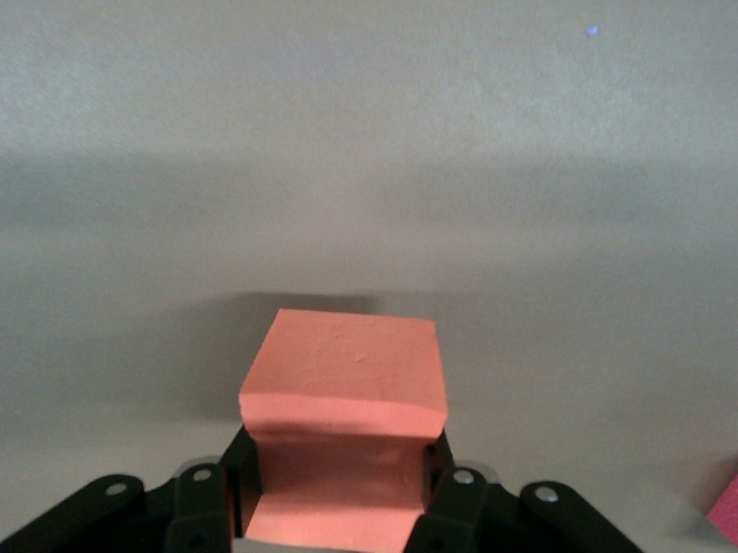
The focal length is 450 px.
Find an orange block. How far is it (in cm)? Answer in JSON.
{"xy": [341, 398], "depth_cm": 12.6}
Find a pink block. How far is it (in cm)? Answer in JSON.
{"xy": [718, 517], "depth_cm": 29.0}
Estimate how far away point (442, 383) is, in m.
0.14
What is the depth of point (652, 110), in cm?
21.3
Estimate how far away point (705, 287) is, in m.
0.24
